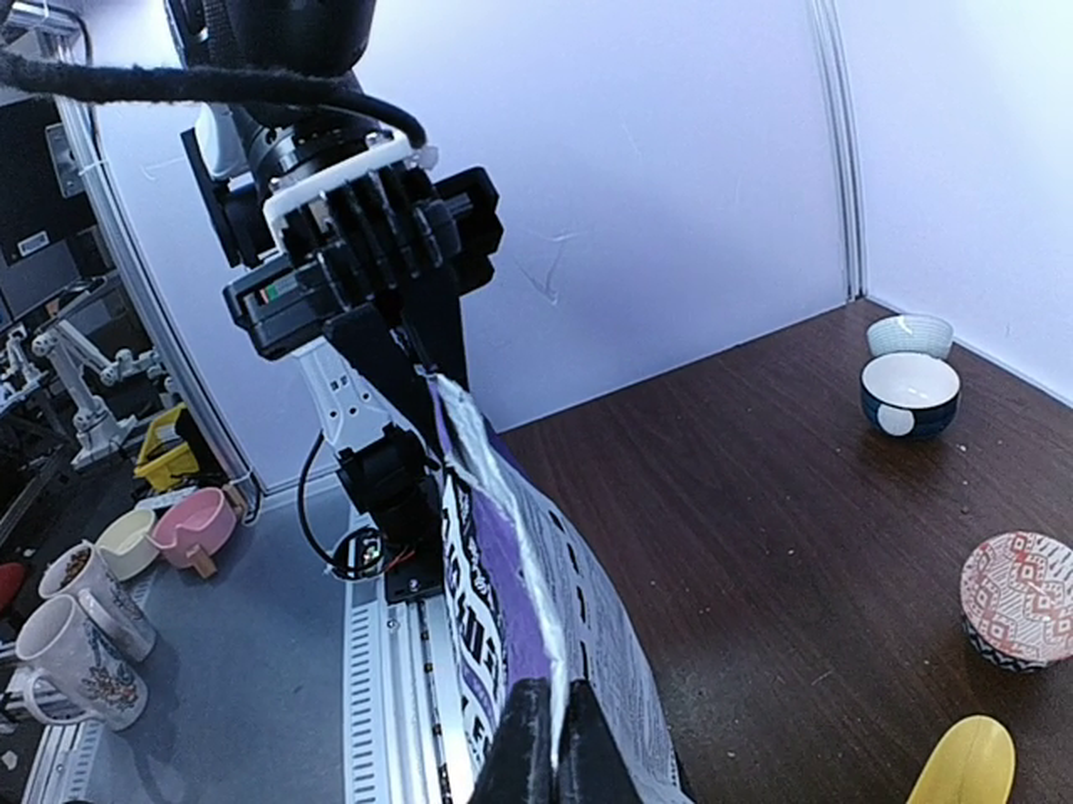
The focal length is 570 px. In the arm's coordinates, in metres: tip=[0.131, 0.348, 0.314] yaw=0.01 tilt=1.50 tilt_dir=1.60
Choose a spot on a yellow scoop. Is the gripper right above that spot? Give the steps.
Yellow scoop: at (969, 766)
Going straight down, the gripper lands at: (554, 702)
Error right in the picture: about 0.185 m
Error up in the picture: about 0.035 m (measured in the arm's xy plane; from this camera angle, the point appears below the landing spot)
Picture right, in the arm's axes = (cos(yaw), sin(yaw)) = (cos(0.01), sin(0.01)) = (1.000, 0.010)
Picture up, in the arm's axes = (-sin(yaw), cos(yaw)) = (-0.010, 1.000)
Move = error right * picture right + error up * picture up = 0.185 * (1.000, 0.010) + 0.035 * (-0.010, 1.000) = (0.185, 0.037) m
New position = tip + move = (0.131, 0.348) + (0.185, 0.037) = (0.316, 0.385) m
Distance to move = sqrt(0.185^2 + 0.037^2) = 0.189 m
Lined up (within 0.02 m)? 0.189 >= 0.02, so no
